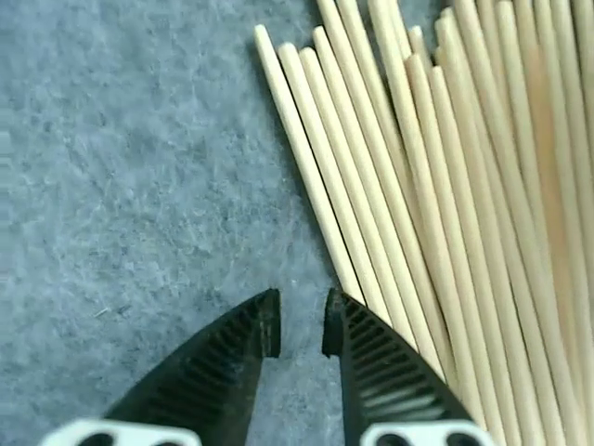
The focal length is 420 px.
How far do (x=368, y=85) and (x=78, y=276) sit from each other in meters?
0.115

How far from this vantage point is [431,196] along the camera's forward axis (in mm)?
138

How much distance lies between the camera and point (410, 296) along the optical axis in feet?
0.469

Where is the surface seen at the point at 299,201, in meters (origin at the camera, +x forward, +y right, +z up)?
(0.141, -0.003, 0.008)

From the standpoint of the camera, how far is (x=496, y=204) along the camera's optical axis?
5.55 inches

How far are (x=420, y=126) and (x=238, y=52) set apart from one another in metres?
0.064

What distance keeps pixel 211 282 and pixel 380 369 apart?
0.231ft

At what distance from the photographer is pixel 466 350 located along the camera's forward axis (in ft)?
0.477

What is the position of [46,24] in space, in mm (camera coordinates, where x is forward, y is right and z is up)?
(131, -82, 63)

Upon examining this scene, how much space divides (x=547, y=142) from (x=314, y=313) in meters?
0.097

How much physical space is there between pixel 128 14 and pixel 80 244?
7.5 cm

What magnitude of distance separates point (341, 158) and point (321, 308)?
0.052m

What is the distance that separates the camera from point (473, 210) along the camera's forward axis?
5.51 inches

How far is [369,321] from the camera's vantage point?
0.110m

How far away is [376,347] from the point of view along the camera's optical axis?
10.0 centimetres

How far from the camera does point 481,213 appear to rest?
0.461 ft

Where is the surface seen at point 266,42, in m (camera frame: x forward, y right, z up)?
(0.133, -0.013, 0.057)

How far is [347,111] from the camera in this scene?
13.8cm
